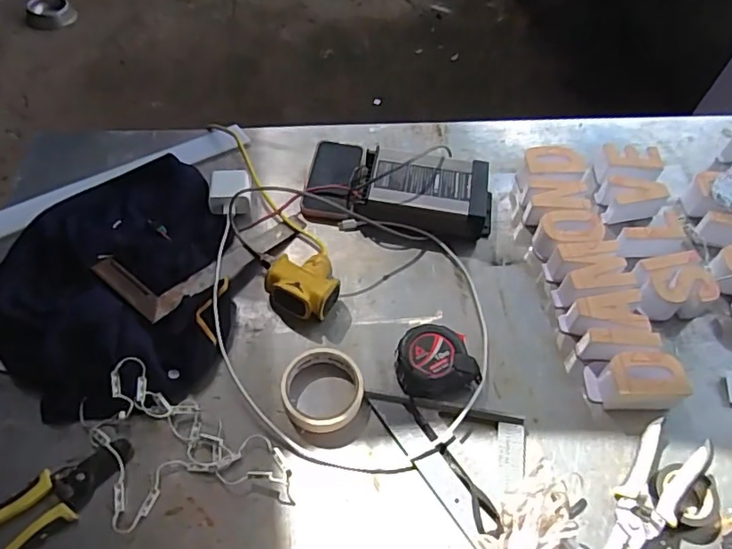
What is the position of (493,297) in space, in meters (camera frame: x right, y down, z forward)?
(0.170, 0.030, 0.726)

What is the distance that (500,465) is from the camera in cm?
58.4

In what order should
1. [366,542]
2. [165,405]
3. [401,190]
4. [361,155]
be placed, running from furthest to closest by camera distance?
[361,155] → [401,190] → [165,405] → [366,542]

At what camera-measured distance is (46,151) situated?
34.40 inches

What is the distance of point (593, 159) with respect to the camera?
34.60 inches

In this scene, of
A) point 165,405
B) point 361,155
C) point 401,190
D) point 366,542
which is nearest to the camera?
point 366,542

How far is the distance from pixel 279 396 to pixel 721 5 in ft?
6.65

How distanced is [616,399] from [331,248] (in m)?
0.40

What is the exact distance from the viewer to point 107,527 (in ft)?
1.76

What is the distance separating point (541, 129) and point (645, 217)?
0.24 meters

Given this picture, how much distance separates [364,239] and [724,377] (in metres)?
0.49

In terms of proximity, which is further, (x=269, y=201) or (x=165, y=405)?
(x=269, y=201)

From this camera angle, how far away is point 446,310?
68.6 centimetres

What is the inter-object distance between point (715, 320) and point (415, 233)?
42.6cm

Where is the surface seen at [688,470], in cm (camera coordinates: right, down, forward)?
(33.6, 20.4, 56.7)

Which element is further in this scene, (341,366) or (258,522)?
(341,366)

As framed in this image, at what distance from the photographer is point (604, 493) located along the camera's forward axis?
22.70 inches

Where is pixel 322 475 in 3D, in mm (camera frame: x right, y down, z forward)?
(-46, 210, 572)

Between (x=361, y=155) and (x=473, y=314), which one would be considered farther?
(x=361, y=155)

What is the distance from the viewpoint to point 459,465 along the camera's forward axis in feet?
1.91

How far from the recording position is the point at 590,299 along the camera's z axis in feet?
2.22

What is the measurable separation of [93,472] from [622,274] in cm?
65.1

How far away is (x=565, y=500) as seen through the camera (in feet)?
1.78
